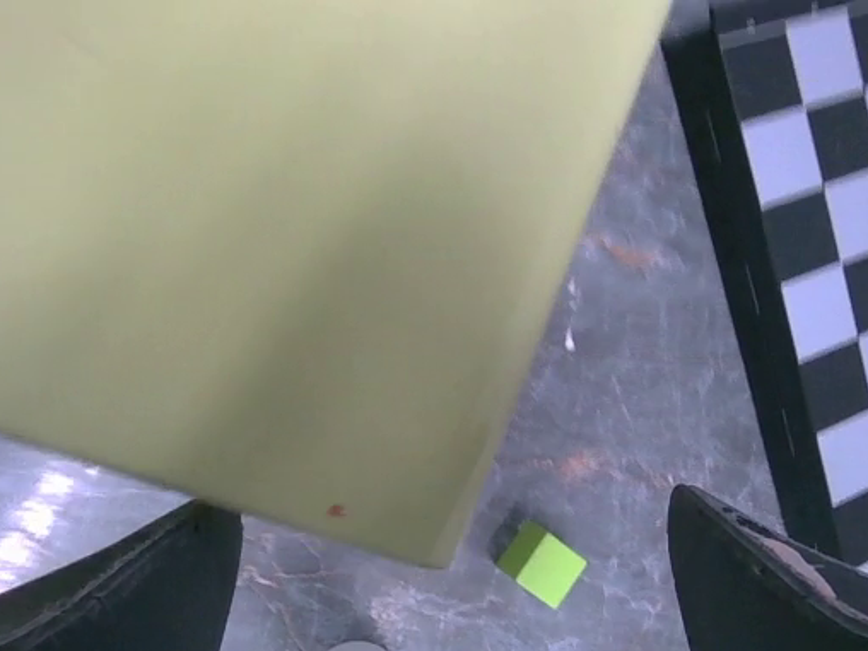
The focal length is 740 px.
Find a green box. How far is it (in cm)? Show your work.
Pixel: (537, 563)
Endpoints: (511, 542), (572, 585)
Size in the image = √((572 - 511)² + (585 - 542)²) = 75 px
Actual size ≈ 3.2 cm
Depth = focal length × actual size / size in the image = 740 × 3.2 / 75 = 31.6 cm
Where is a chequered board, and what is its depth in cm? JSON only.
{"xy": [839, 103], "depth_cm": 32.9}
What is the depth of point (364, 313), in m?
0.115
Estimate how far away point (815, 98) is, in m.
0.325
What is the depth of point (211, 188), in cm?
10.7
